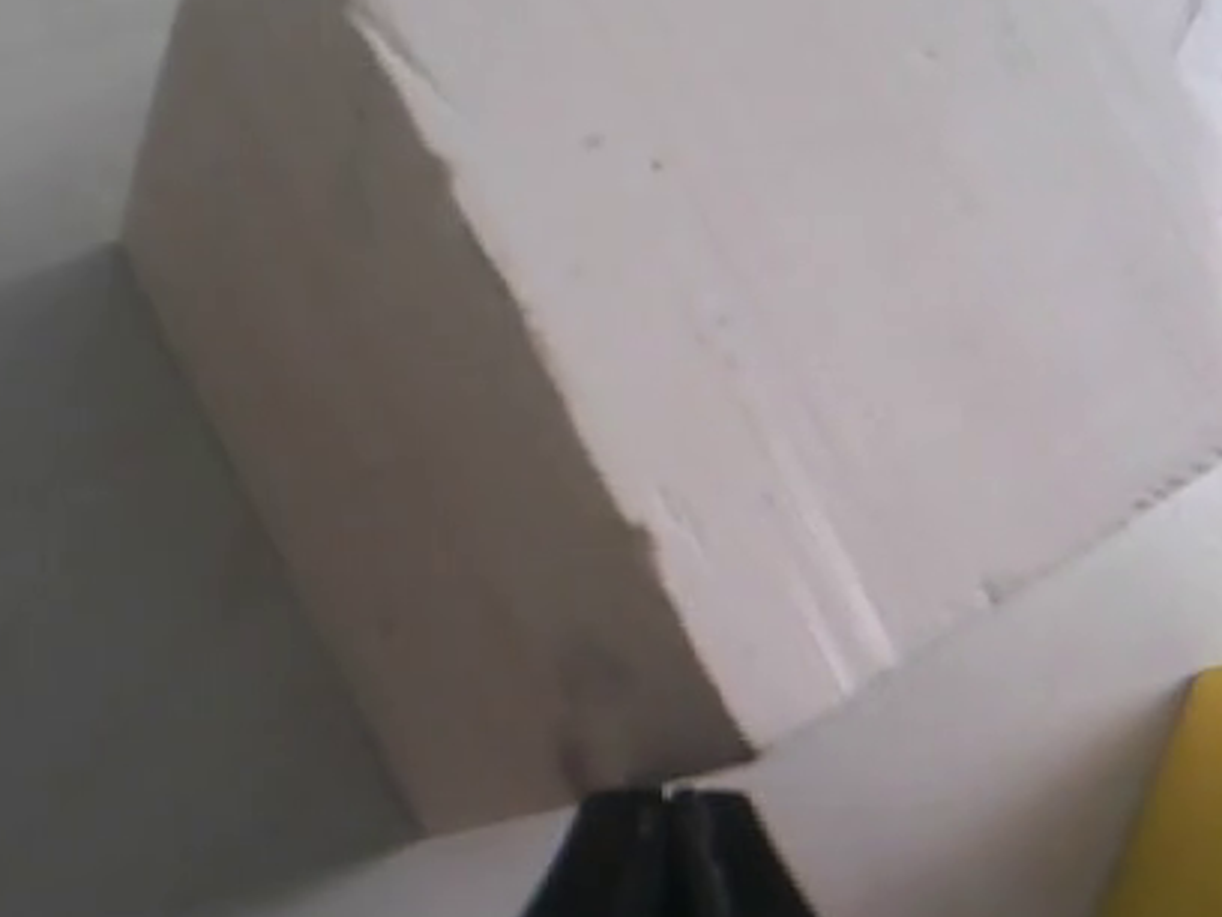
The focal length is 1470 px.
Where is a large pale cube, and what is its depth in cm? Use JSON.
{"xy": [687, 268], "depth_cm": 11.0}
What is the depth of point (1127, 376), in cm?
12.8
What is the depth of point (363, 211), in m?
0.12
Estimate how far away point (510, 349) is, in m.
0.11
